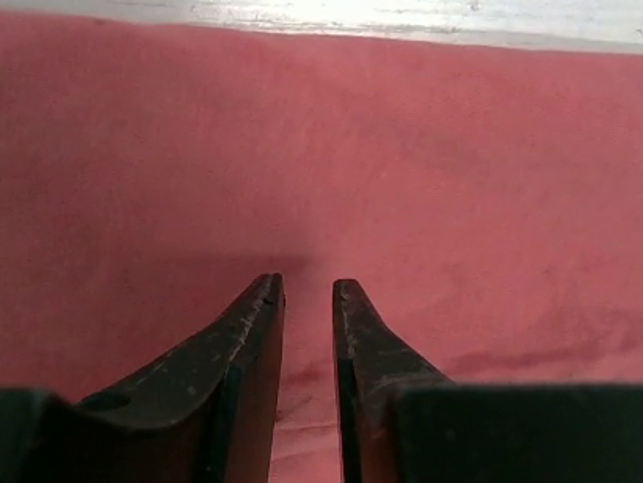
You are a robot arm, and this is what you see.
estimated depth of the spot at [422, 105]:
0.164 metres
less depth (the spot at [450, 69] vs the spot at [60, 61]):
The spot at [60, 61]
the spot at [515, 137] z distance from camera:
0.175 metres
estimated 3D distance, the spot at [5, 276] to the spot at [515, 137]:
0.139 metres
